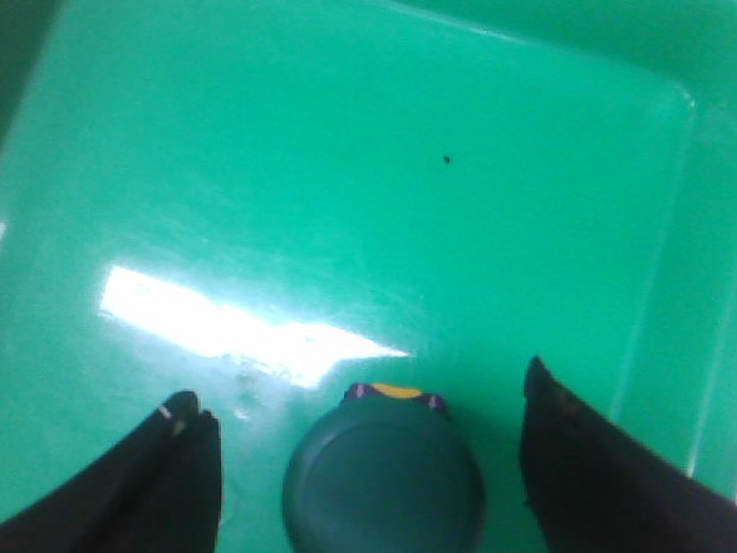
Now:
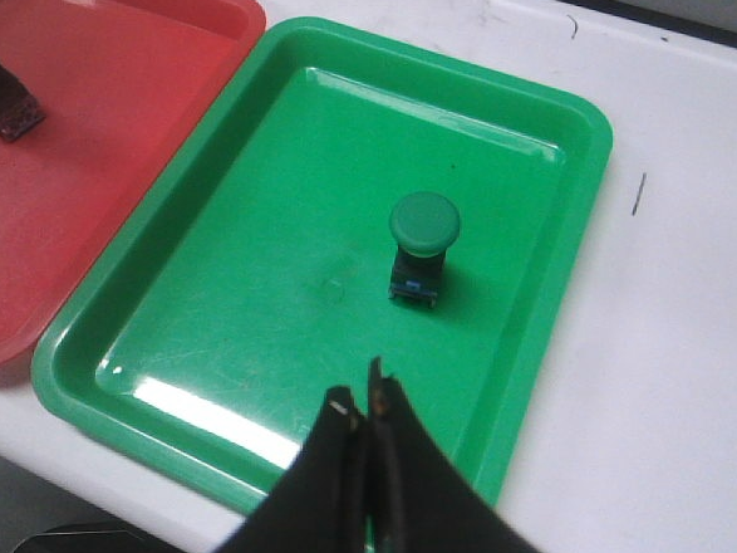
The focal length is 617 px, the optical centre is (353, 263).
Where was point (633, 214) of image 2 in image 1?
out of view
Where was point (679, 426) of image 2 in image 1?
out of view
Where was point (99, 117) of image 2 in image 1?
out of view
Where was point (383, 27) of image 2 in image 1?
out of view
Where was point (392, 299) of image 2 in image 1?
hidden
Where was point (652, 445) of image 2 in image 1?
out of view
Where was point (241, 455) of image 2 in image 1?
out of view
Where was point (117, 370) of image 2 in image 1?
out of view
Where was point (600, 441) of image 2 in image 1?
out of view
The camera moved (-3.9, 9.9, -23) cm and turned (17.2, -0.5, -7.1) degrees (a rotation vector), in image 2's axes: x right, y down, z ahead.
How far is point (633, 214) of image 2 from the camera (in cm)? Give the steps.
Match in image 1: out of view, so can't triangulate
Estimated depth ≈ 41.7 cm
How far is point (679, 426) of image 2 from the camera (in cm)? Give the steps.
Match in image 1: out of view, so can't triangulate
Estimated depth ≈ 35.0 cm
